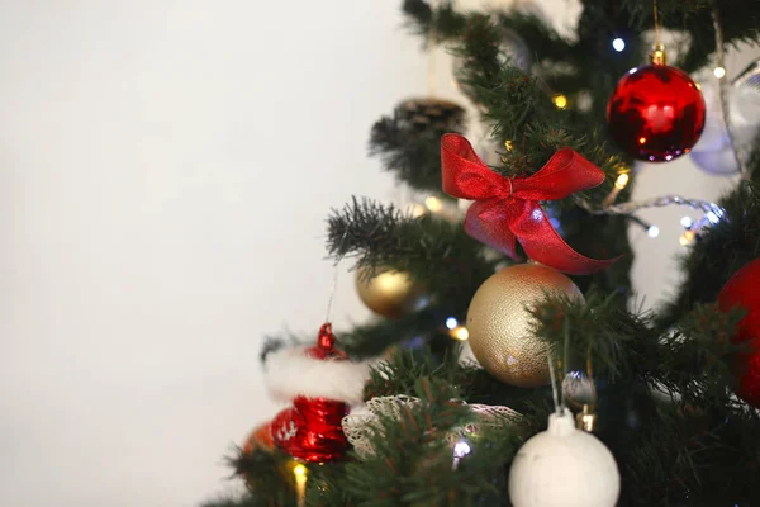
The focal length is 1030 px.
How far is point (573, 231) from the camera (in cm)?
71.5
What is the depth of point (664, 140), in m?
0.637
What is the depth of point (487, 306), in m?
0.599
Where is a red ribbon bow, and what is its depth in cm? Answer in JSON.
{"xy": [519, 203], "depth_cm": 59.8}
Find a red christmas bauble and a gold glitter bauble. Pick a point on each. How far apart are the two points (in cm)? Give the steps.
Red christmas bauble: at (656, 113), depth ≈ 63.0 cm
Gold glitter bauble: at (513, 322), depth ≈ 58.5 cm
Difference across the image ≈ 15.6 cm
Depth difference = 63.0 − 58.5 = 4.5 cm
Total distance = √(difference across the image² + depth difference²) = √(15.6² + 4.5²) = 16.2 cm
